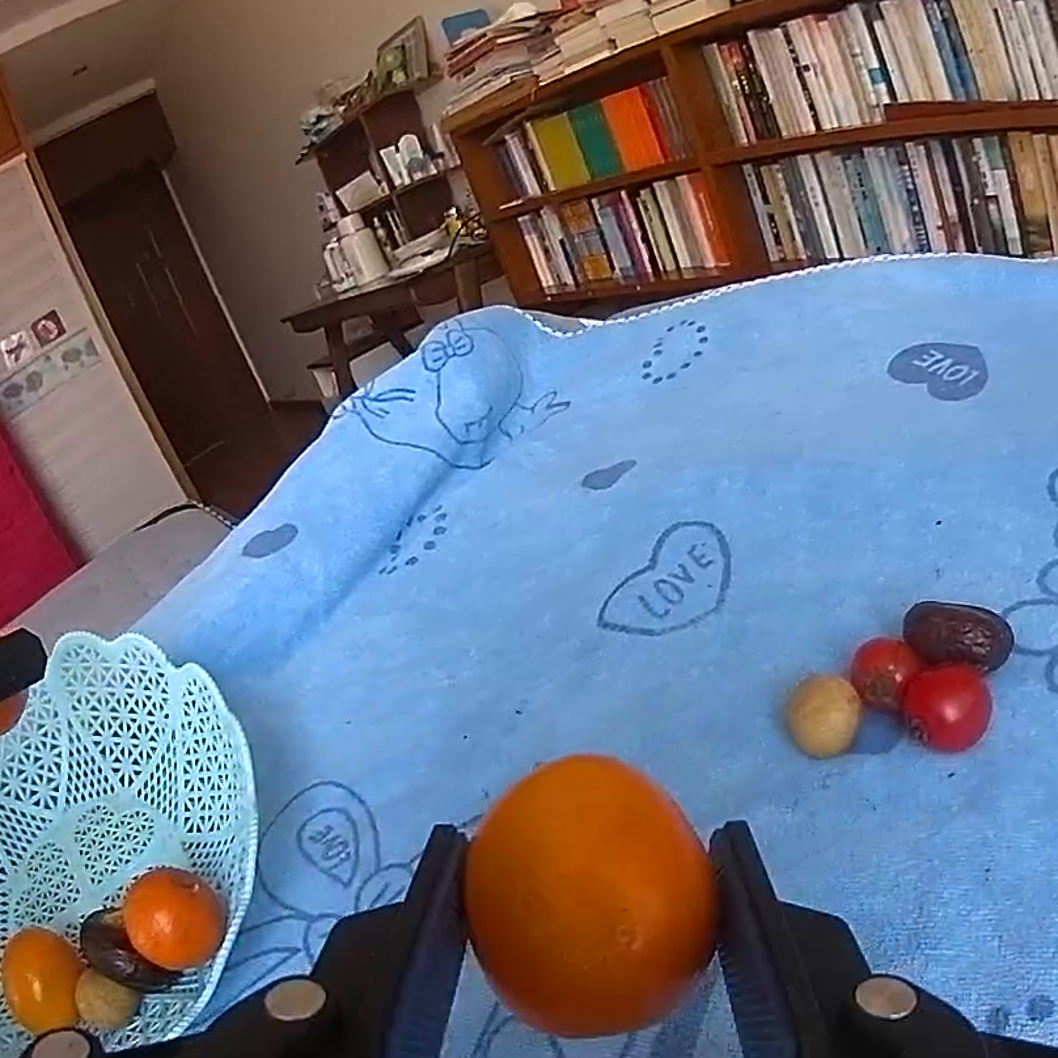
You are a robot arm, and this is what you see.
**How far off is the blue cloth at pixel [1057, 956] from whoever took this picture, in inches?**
Looks like 7.0 inches.

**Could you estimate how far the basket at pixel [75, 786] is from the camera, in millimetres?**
Depth: 331 millimetres.

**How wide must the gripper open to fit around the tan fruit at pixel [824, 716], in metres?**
My estimate is 0.027 metres.

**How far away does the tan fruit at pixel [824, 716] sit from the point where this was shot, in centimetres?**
Around 25.6 centimetres.

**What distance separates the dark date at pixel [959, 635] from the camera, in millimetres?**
About 249 millimetres from the camera.

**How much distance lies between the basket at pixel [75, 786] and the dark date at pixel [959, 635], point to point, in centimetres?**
~38.9 centimetres

